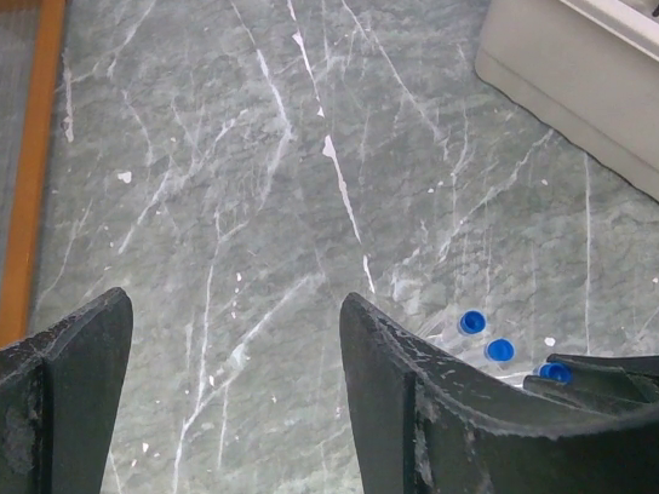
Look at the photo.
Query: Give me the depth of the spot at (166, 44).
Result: It's roughly 47.9 centimeters from the lens.
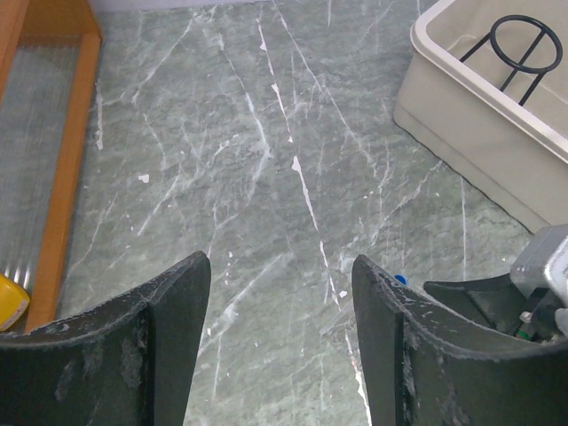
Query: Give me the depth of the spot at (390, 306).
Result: It's roughly 9.1 centimeters from the lens.
